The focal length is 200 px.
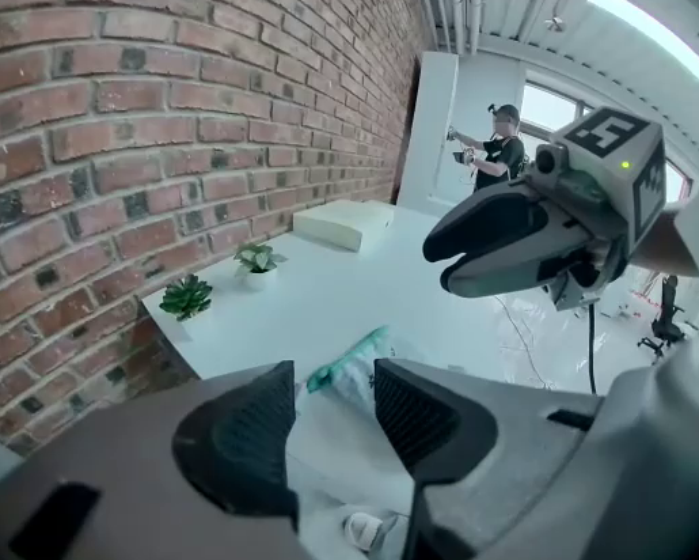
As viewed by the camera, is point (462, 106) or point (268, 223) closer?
point (268, 223)

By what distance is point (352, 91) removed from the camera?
61.5 centimetres

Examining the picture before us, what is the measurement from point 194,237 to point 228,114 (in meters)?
0.263

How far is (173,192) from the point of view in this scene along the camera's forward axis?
0.893 feet

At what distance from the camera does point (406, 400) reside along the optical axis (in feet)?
0.255

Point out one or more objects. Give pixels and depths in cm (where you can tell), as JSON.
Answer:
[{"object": "pouch", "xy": [354, 363], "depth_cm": 26.0}, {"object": "person", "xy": [494, 155]}]

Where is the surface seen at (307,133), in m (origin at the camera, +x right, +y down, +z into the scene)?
(-0.122, -0.439, 0.520)

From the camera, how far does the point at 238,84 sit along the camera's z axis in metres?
0.273

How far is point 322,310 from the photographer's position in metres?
0.358

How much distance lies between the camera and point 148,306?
275 mm

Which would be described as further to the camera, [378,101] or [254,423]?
[378,101]

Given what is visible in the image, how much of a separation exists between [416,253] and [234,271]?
0.510 m

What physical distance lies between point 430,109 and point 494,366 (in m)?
1.737

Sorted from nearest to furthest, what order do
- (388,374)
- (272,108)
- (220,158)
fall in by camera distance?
(388,374)
(220,158)
(272,108)

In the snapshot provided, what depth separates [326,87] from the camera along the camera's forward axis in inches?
19.33

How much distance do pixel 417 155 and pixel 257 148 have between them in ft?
4.744

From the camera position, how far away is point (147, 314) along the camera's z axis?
29.5 centimetres

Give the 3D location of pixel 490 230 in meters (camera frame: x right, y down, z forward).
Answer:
(0.121, -0.040, 0.154)
